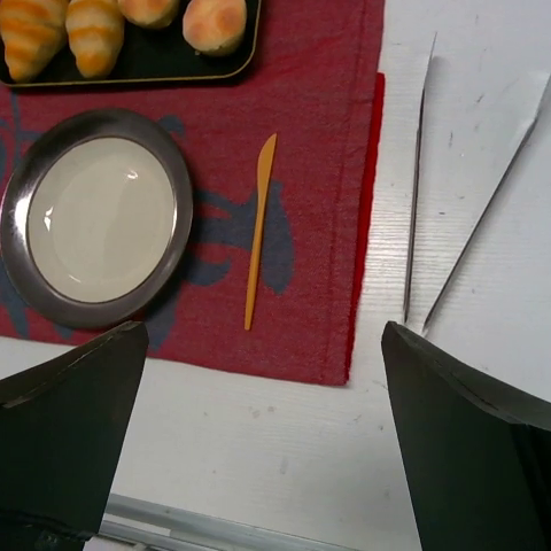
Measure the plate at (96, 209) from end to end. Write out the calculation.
Actual size ≈ 22.4 cm
Edge pixels: (33, 308), (158, 127)
Size in the image = √((158 − 33)² + (308 − 127)²) = 220 px
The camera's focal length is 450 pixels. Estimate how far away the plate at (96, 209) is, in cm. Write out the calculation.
Depth = focal length × actual size ÷ size in the image = 450 × 22.4 ÷ 220 = 45.8 cm
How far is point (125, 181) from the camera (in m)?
0.46
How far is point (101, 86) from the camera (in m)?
0.49
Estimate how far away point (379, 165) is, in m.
0.42
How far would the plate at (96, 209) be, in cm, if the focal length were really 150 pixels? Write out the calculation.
Depth = focal length × actual size ÷ size in the image = 150 × 22.4 ÷ 220 = 15.3 cm
